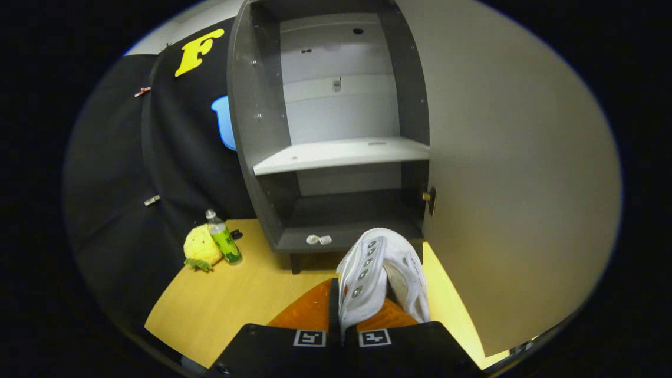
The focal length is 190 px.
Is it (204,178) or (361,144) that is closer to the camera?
(361,144)

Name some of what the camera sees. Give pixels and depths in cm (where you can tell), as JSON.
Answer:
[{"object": "small brass knob", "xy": [428, 197], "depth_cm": 33.0}, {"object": "white shoe", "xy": [377, 275]}, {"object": "white shelf", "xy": [339, 154], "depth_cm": 32.3}, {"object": "green bottle", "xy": [222, 237], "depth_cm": 45.1}, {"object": "grey shoe cabinet", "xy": [245, 127], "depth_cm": 30.7}, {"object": "yellow plush toy", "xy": [199, 247], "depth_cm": 45.5}]

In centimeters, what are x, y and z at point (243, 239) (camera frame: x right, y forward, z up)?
(-33.4, 61.3, -20.2)

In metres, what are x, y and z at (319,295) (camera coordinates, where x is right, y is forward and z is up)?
(-0.012, 0.108, -0.080)

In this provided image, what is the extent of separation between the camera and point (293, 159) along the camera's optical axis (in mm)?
344

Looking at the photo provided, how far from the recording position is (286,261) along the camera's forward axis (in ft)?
1.610

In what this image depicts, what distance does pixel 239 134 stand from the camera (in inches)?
11.29

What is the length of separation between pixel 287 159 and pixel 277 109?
235 millimetres

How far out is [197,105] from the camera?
0.580 meters

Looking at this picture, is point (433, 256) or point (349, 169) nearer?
point (433, 256)

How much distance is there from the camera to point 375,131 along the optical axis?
0.563m

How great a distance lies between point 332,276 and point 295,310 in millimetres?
372

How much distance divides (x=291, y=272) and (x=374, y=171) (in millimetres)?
429

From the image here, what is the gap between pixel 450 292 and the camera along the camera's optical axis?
12.26 inches

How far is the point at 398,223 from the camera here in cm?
41.9

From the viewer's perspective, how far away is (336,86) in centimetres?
50.8

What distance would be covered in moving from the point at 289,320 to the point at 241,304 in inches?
16.22

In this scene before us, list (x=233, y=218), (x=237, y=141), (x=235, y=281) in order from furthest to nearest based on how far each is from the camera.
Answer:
(x=233, y=218), (x=235, y=281), (x=237, y=141)
